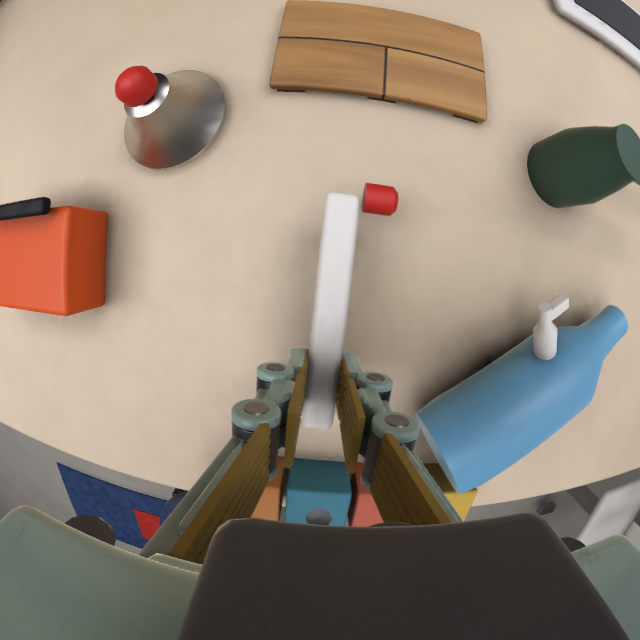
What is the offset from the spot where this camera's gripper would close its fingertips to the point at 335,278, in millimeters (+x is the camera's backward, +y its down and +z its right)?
(8, -67, 8)

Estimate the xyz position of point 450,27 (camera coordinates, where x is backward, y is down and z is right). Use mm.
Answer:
(-191, -276, 123)

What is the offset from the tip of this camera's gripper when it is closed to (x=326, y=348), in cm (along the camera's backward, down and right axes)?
(0.0, -2.4, 0.3)

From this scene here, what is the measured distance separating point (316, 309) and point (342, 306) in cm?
1.6

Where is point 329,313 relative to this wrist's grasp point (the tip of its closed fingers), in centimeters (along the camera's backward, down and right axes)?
(0.4, -4.6, 0.4)

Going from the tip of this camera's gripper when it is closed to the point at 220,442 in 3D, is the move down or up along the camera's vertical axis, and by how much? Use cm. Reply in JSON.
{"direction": "down", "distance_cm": 7.7}

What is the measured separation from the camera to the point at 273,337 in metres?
0.26

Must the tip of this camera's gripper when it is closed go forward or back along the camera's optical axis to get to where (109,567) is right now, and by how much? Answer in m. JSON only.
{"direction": "back", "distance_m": 0.174}

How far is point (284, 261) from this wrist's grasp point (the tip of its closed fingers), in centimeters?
10.5

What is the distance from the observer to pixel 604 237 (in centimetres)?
24.0

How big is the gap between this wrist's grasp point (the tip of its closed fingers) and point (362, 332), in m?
0.07

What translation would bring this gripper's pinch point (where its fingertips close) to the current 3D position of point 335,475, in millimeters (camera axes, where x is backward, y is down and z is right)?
(-59, 97, 12)

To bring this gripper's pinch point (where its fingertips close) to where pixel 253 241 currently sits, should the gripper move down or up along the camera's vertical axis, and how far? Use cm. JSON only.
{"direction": "up", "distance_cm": 10.5}

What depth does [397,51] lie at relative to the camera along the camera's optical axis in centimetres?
20.0

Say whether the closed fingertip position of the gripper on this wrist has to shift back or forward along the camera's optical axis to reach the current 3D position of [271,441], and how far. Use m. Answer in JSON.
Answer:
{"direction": "back", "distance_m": 0.079}

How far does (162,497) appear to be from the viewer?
1.19m

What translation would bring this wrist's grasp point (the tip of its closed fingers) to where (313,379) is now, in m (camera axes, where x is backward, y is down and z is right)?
(-0.004, -0.003, -0.006)

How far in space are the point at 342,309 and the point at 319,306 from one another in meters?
0.01

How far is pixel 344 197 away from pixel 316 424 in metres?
0.15

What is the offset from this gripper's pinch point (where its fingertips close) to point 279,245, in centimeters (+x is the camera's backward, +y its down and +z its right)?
(-4.5, -10.1, -3.4)
